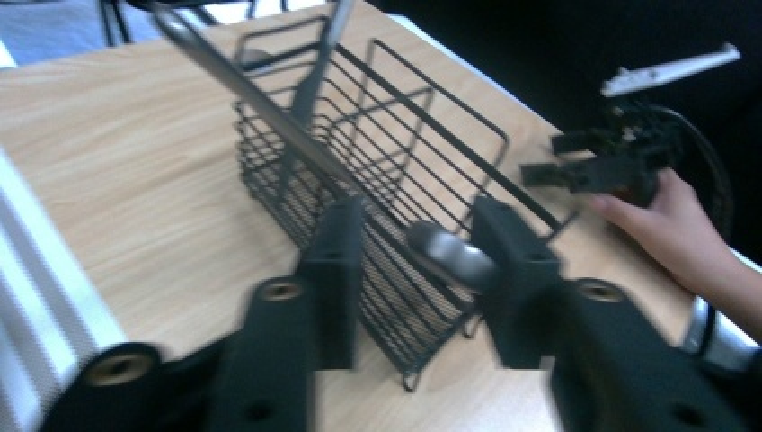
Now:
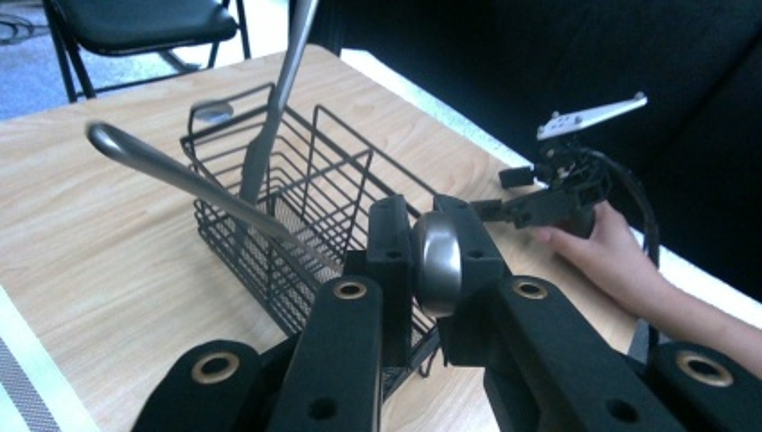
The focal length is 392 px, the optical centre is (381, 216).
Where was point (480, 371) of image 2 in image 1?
hidden
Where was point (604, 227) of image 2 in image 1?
[669, 197]
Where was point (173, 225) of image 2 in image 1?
[213, 172]
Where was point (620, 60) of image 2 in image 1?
[685, 27]
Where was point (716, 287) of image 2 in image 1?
out of view
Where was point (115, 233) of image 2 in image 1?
[157, 175]
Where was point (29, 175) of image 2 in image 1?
[75, 114]
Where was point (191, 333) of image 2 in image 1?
[231, 279]
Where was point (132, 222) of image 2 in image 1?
[173, 165]
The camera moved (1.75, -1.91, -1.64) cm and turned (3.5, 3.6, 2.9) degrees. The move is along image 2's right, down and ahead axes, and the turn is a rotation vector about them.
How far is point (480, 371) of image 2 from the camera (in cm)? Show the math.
In image 1: hidden, so can't triangulate
Depth ≈ 32.2 cm
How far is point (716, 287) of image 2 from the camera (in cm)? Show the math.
In image 1: out of view, so can't triangulate
Depth ≈ 113.3 cm
